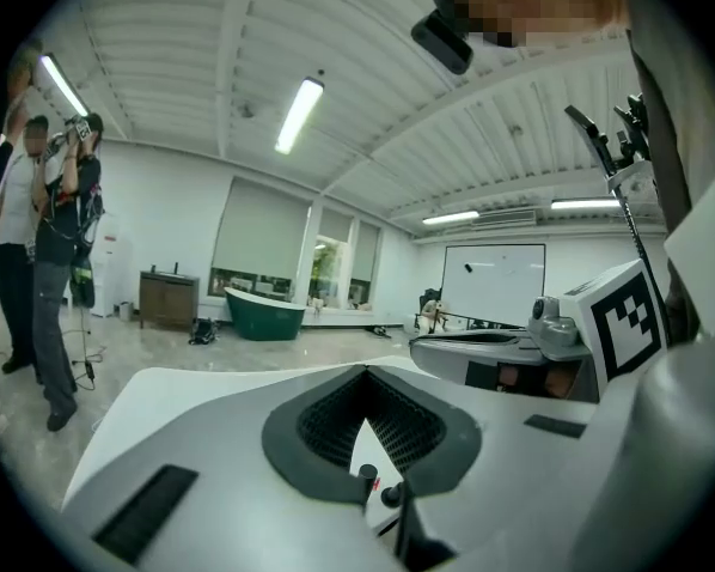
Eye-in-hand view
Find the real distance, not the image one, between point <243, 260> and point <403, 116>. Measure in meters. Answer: 3.17 m
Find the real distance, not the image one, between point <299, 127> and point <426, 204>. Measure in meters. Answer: 2.65 m
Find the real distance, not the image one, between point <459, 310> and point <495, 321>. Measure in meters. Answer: 0.44 m
